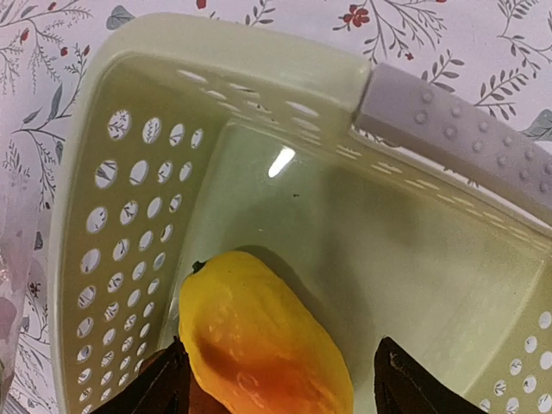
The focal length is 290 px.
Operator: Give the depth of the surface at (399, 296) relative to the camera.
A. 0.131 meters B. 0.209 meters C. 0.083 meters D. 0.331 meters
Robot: A.
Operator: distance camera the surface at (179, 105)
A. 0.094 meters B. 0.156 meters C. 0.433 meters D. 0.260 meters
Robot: A.
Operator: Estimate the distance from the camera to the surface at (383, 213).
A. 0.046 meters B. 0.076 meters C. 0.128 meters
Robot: C.
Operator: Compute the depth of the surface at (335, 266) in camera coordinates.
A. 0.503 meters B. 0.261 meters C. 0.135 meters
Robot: C.
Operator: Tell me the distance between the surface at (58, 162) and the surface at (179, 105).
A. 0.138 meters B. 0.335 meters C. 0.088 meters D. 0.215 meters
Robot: A.
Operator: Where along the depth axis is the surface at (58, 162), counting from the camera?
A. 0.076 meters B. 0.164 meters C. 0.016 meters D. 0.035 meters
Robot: B.
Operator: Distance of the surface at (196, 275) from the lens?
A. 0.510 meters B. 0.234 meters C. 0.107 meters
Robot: C.
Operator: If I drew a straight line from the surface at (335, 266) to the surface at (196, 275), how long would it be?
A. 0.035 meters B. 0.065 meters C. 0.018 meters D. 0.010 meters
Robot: B.
